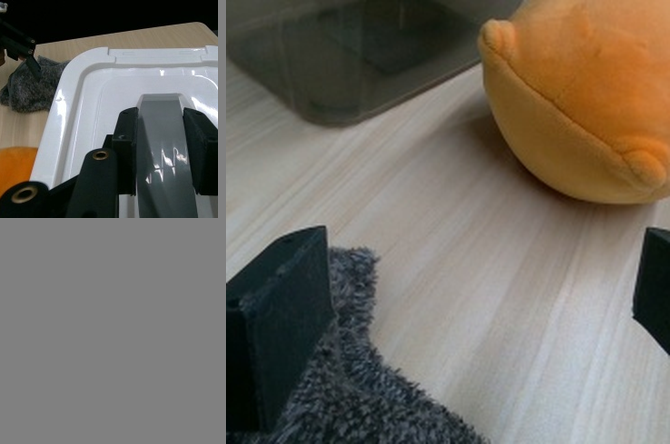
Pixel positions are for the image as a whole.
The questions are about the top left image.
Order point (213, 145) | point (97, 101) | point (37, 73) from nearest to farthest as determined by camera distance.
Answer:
1. point (213, 145)
2. point (97, 101)
3. point (37, 73)

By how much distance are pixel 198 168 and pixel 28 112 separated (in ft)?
1.246

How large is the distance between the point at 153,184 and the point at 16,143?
334 millimetres

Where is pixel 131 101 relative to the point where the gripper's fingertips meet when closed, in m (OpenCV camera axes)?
(-0.007, -0.013, 0.059)

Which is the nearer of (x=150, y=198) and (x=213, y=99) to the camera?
(x=150, y=198)

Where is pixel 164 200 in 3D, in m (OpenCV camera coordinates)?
(0.021, 0.035, 0.073)

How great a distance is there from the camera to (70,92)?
170 millimetres

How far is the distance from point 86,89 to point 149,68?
0.062m

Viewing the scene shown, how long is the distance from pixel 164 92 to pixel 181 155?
9.7cm

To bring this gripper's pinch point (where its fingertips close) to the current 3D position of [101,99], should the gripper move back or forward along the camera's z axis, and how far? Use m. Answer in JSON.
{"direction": "forward", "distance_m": 0.064}

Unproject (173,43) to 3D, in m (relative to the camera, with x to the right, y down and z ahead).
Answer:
(0.172, -0.176, 0.512)

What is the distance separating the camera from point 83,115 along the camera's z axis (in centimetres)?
16.7

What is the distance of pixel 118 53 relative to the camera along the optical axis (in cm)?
19.1

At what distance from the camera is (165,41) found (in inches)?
20.55

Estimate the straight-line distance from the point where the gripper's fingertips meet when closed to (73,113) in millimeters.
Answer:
76

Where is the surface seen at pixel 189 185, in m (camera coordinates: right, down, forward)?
(0.032, 0.030, 0.074)

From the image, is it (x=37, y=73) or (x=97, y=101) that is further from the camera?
(x=37, y=73)

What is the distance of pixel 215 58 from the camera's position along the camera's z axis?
0.176 meters

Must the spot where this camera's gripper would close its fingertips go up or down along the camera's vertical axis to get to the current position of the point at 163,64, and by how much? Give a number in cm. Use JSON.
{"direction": "up", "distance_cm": 4.9}

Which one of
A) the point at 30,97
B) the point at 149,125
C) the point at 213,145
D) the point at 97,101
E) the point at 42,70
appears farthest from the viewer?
the point at 42,70

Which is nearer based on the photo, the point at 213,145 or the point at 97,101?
the point at 213,145

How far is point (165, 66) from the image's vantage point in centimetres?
18.2

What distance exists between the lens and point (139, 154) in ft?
0.279

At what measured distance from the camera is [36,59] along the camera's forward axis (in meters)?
0.509

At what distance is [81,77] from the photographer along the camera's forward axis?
0.180 metres

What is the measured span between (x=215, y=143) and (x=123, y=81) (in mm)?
124

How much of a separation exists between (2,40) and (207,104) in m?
0.330
